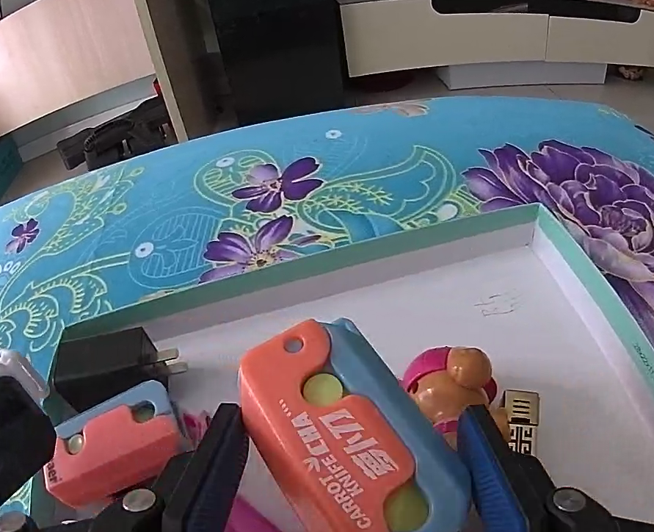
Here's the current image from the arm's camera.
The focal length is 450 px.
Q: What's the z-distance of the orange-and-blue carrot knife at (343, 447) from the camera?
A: 3.8 inches
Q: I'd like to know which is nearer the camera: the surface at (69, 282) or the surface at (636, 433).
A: the surface at (636, 433)
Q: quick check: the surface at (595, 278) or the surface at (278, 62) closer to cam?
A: the surface at (595, 278)
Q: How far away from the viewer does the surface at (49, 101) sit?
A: 49.5 inches
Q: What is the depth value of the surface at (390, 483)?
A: 3.6 inches
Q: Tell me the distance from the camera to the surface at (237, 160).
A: 14.2 inches
